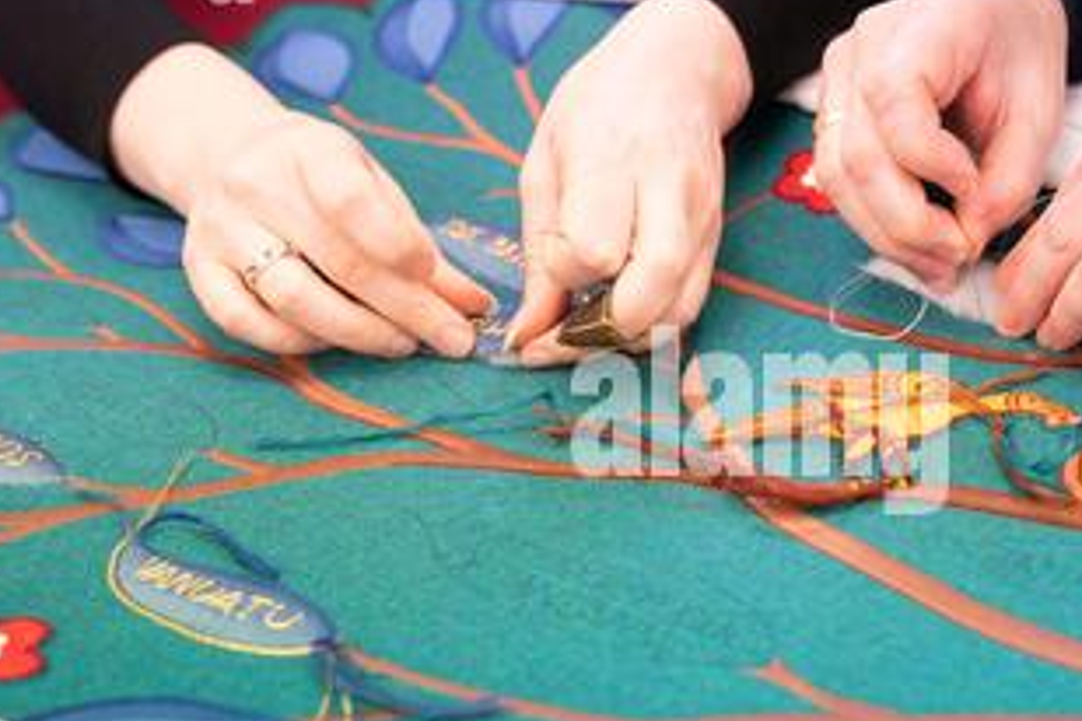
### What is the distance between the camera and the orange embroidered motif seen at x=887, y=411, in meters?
About 1.042 meters from the camera.

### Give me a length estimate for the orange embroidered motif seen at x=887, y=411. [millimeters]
Maybe 139 millimeters.

